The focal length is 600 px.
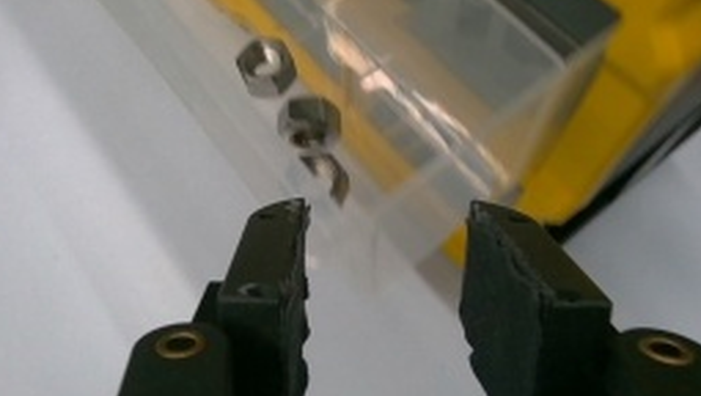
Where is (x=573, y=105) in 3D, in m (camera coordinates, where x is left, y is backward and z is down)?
(-0.066, -0.180, -0.027)

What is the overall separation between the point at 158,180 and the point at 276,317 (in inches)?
11.97

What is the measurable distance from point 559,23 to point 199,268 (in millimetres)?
220

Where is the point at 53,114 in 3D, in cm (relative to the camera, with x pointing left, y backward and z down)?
(19.3, -37.9, -5.4)

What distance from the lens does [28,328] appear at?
1.052ft

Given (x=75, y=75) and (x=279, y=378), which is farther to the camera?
(x=75, y=75)

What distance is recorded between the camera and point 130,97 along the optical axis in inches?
15.06

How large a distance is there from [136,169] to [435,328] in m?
0.201

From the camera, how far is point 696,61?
0.497ft

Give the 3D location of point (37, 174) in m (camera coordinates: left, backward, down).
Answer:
(0.194, -0.361, -0.014)

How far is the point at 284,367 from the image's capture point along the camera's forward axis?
0.245 ft

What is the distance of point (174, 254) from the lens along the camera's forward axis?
33.6 cm

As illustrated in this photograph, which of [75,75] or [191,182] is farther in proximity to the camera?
[75,75]

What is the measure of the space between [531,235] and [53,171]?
0.344 metres

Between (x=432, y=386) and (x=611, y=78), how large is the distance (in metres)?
0.192

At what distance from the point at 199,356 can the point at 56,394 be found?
288 mm

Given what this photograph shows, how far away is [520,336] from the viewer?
79 millimetres

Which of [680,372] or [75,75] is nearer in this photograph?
[680,372]

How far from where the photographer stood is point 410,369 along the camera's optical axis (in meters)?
0.309

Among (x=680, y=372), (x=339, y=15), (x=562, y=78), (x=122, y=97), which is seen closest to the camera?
(x=680, y=372)

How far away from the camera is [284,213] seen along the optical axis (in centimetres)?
10.5

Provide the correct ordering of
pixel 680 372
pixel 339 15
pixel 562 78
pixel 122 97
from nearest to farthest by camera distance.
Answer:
pixel 680 372 < pixel 562 78 < pixel 339 15 < pixel 122 97

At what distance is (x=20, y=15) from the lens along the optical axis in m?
0.416
